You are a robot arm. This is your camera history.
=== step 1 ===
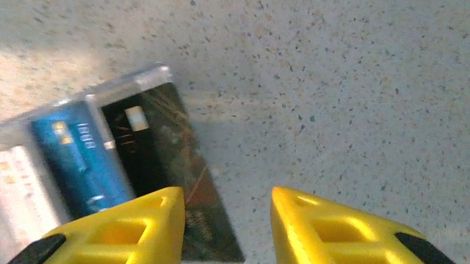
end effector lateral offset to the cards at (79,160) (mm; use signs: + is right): -65
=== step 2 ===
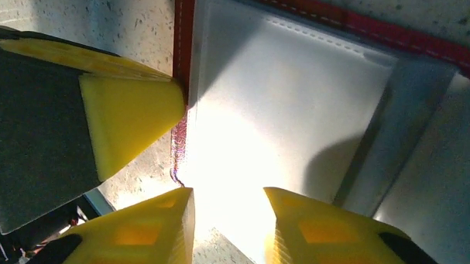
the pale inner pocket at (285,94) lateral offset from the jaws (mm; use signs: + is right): 15
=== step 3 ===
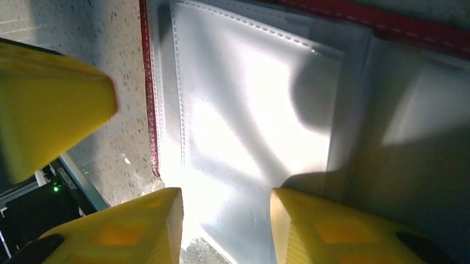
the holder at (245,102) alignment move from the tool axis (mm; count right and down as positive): 5, -31
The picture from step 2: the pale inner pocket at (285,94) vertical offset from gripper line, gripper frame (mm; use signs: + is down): -35
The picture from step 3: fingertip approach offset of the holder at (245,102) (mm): 8
